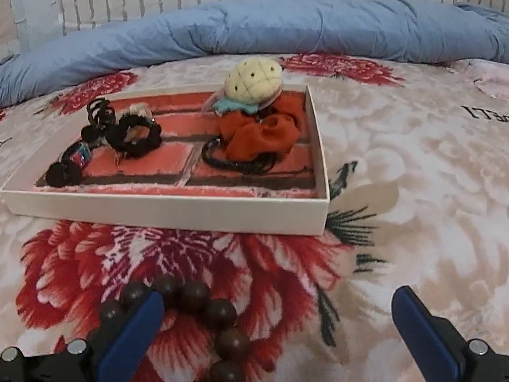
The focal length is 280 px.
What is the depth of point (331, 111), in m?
0.352
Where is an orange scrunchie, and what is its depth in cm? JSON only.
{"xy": [249, 137], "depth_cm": 22.8}
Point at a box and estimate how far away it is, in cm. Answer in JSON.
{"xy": [196, 198], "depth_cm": 17.7}
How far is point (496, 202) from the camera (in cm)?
21.3
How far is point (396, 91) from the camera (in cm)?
42.8
